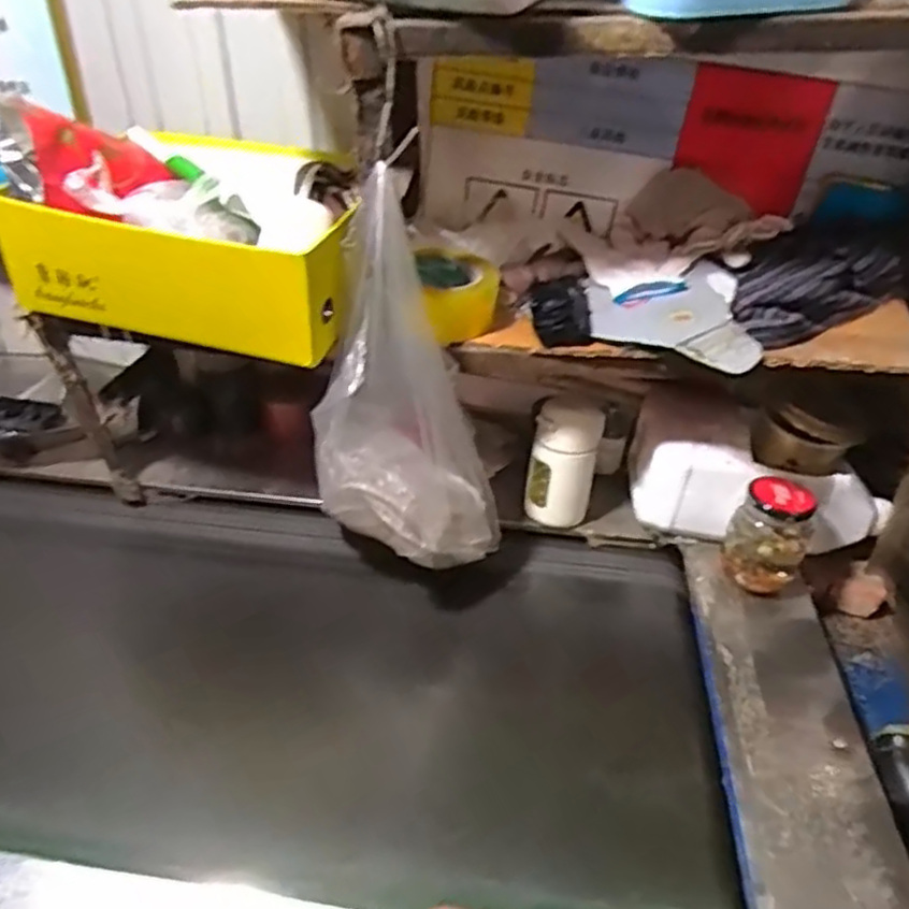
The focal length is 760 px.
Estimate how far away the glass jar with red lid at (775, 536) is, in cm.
84.0
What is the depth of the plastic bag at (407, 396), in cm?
74.4
